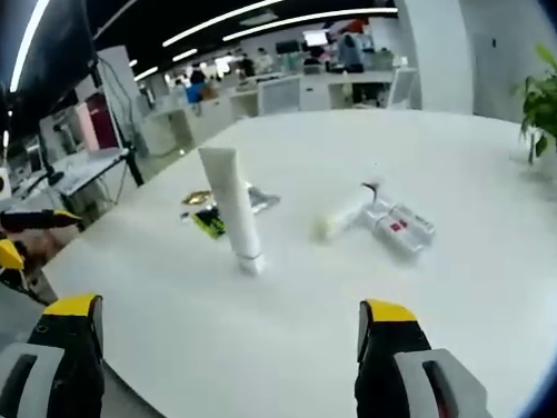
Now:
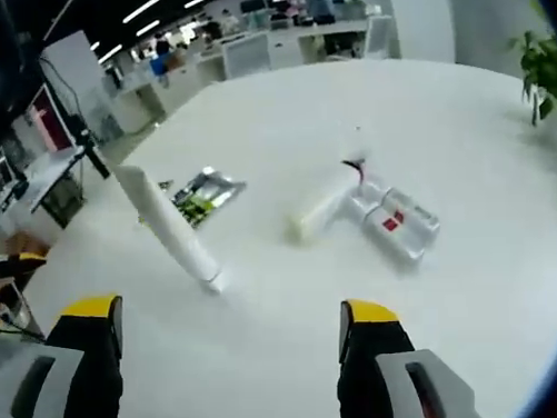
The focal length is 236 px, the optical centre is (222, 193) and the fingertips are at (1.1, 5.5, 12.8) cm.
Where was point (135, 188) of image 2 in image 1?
[220, 164]
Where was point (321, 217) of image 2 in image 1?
[342, 222]
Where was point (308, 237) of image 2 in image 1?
[331, 236]
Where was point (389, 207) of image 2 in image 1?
[395, 216]
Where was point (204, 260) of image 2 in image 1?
[252, 237]
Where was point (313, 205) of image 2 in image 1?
[336, 212]
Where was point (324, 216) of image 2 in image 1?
[344, 221]
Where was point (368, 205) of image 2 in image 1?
[379, 215]
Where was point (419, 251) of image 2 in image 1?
[418, 246]
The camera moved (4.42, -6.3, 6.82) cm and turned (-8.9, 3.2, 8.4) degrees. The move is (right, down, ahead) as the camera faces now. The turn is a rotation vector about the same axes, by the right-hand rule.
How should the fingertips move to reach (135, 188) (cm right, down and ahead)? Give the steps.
In image 1: (220, 164)
Lens distortion: small
Without the rotation = (220, 164) rotated by (8.9, -3.2, -8.4) degrees = (199, 127)
Parallax in x = 199 - 135 = 64 px
Pixels from centre = 199 - 222 = -23 px
Depth = (focal length × move right - pixels from centre × move ahead) / parallax = (236 × 4.42 - (-23) × 6.82) / 64 = (1043.12 - (-156.86)) / 64 = 1199.98 / 64 = 18.7 cm
Right of the camera ≈ -7.4 cm
Down from the camera ≈ -0.4 cm
Offset = (right, down, depth) - fingertips = (-7.4, -0.4, 18.7) - (1.1, 5.5, 12.8) = (-8.5, -5.9, 5.9) cm
Would closing now pinch that exact spot? no
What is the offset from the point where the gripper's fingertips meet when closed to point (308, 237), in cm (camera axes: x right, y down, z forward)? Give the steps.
In image 1: (331, 236)
Lens distortion: small
Without the rotation = (331, 236) rotated by (8.9, -3.2, -8.4) degrees = (317, 184)
Parallax in y = 184 - 237 = -53 px
Pixels from centre = 184 - 193 = -9 px
Depth = (focal length × move down - pixels from centre × move ahead) / parallax = (236 × (-6.3) - (-9) × 6.82) / (-53) = (-1486.8 - (-61.38)) / (-53) = -1425.42 / (-53) = 26.9 cm
Right of the camera ≈ 10.4 cm
Down from the camera ≈ 5.3 cm
Offset = (right, down, depth) - fingertips = (10.4, 5.3, 26.9) - (1.1, 5.5, 12.8) = (9.3, -0.2, 14.1) cm
Would closing now pinch that exact spot? no
